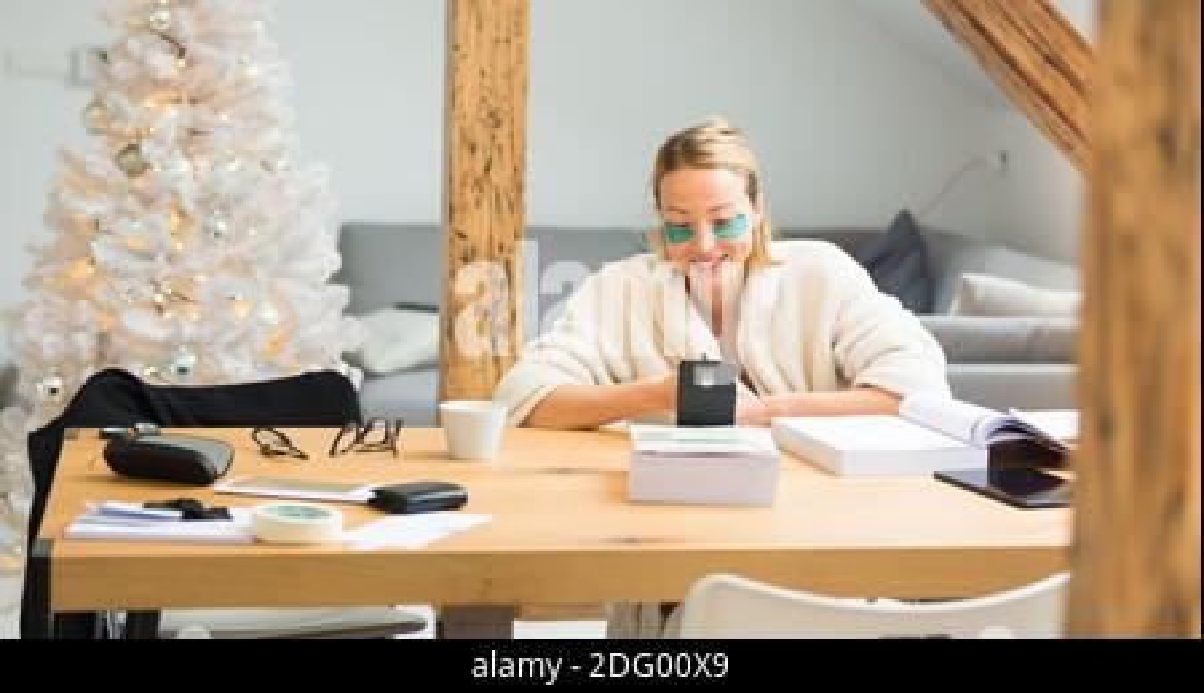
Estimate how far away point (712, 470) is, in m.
2.367
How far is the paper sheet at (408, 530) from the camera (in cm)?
218.4
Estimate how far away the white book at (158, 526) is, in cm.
212.1
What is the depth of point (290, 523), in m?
2.102
